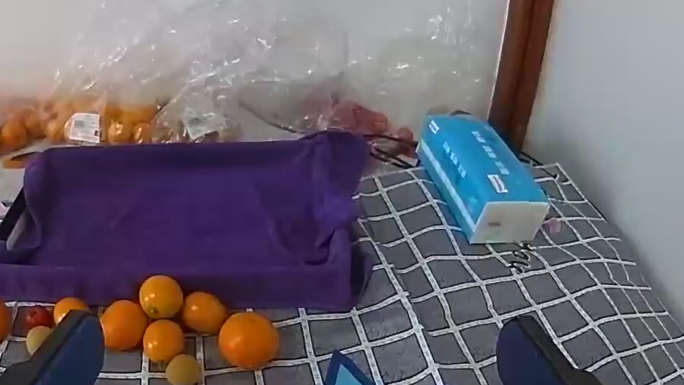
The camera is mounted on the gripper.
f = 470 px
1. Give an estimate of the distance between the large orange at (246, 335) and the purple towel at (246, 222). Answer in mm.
157 millimeters.
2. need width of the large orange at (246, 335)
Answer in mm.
43 millimeters.
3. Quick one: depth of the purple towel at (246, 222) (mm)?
455 millimeters.
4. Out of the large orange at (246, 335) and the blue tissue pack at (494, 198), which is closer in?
The large orange.
